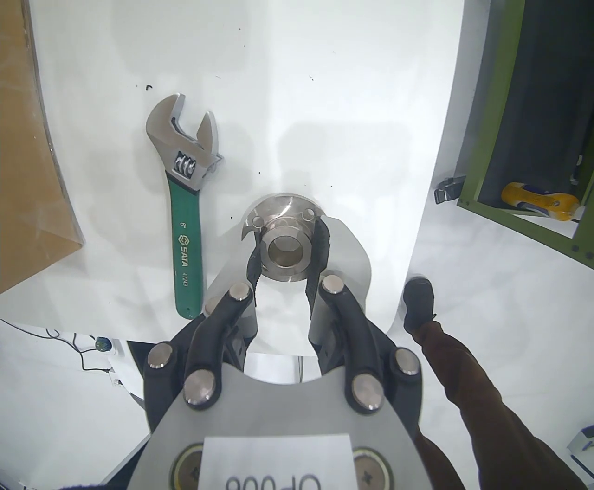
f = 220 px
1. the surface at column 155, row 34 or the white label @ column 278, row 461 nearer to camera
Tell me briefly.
The nearer one is the white label @ column 278, row 461.
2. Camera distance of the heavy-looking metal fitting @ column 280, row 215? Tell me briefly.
It's 12.8 centimetres away.
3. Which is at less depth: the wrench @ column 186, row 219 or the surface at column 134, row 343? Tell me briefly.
The closer one is the wrench @ column 186, row 219.
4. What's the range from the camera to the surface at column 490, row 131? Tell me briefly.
Maybe 51.5 centimetres.
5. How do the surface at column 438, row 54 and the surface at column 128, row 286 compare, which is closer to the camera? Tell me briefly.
The surface at column 438, row 54.
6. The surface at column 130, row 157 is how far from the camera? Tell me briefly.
13.6 centimetres or so.
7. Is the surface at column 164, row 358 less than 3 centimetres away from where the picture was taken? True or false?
false
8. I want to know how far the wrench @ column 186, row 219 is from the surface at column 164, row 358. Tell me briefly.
Best guess: 9.3 centimetres.
